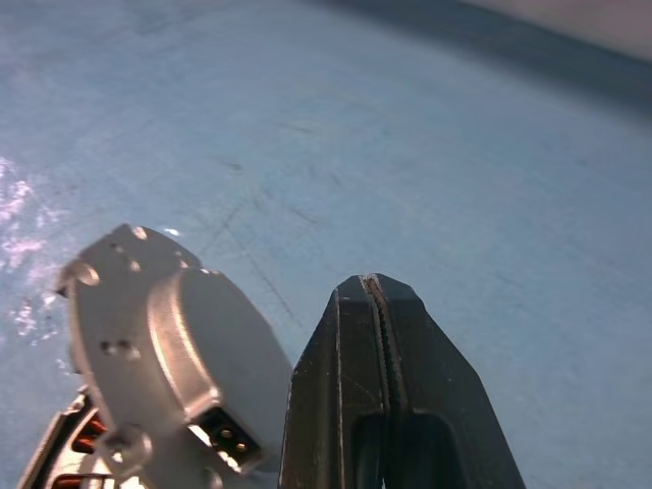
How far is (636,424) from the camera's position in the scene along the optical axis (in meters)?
0.180

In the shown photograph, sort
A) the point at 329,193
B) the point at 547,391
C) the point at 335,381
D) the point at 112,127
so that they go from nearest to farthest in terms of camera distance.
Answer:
the point at 335,381 < the point at 547,391 < the point at 329,193 < the point at 112,127

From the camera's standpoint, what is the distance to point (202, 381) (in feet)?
0.303

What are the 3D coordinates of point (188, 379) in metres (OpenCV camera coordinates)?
(-0.031, 0.031, 0.093)

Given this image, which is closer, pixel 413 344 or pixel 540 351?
pixel 413 344

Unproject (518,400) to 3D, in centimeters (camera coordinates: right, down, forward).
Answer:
(9.2, 7.2, 18.6)

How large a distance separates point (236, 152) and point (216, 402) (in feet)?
0.809

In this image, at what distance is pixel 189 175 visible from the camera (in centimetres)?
29.0

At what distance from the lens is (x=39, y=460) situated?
0.438ft

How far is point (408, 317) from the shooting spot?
76mm

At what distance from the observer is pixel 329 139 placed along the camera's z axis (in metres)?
0.320

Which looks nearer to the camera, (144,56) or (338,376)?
(338,376)

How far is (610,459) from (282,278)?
173 mm

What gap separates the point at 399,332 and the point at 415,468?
0.021 meters

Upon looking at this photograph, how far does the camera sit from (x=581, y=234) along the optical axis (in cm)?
25.3

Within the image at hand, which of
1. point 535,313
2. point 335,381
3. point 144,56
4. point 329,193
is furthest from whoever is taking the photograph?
point 144,56

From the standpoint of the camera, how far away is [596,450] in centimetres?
17.3

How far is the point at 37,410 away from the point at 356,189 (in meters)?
0.215

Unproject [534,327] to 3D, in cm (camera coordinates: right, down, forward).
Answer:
(11.2, 4.3, 21.1)

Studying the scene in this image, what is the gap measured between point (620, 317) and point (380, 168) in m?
0.171

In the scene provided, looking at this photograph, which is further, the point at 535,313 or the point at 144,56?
the point at 144,56

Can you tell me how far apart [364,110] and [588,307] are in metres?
0.223

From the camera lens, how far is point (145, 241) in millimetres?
131
